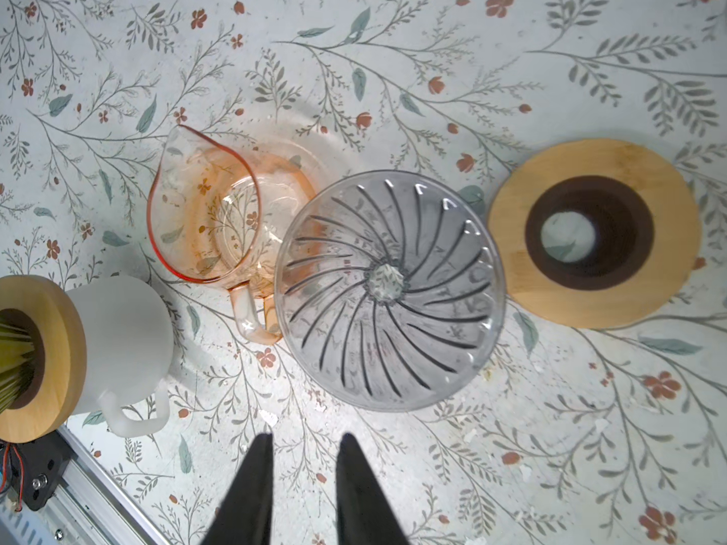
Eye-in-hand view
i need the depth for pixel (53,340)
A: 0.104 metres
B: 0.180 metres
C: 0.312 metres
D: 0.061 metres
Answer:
B: 0.180 metres
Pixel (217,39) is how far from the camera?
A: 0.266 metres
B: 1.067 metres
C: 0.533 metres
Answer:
A: 0.266 metres
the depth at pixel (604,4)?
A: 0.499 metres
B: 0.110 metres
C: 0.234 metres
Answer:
C: 0.234 metres
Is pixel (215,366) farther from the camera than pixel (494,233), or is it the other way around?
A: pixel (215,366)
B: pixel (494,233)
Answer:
A: pixel (215,366)
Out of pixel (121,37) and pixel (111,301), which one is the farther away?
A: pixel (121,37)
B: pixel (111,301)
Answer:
A: pixel (121,37)
